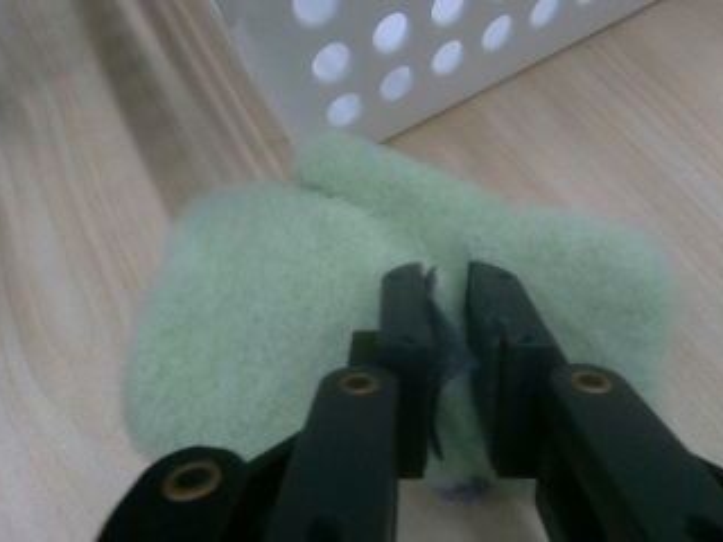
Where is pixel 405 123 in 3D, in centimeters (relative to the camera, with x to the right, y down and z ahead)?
(1.2, -4.1, 13.6)

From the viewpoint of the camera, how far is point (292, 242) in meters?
0.12

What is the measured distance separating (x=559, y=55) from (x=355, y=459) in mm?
140

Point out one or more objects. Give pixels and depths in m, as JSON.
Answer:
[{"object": "green cloth", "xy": [294, 306], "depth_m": 0.105}]

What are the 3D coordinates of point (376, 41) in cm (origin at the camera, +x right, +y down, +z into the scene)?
(0.3, -5.0, 10.7)

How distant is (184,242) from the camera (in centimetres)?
12.9

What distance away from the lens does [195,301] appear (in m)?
0.11

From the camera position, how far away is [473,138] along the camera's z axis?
139 mm

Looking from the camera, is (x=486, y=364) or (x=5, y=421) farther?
(x=5, y=421)

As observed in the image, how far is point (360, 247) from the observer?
4.38 inches

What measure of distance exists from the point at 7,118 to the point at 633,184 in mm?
197

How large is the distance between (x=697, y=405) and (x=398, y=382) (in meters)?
0.08

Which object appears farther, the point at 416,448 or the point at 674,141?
the point at 674,141

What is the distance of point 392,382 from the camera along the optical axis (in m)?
0.07

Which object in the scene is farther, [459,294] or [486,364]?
[459,294]

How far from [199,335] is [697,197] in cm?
12.7

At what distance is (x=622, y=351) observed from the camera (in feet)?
0.30

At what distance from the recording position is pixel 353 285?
4.16 inches
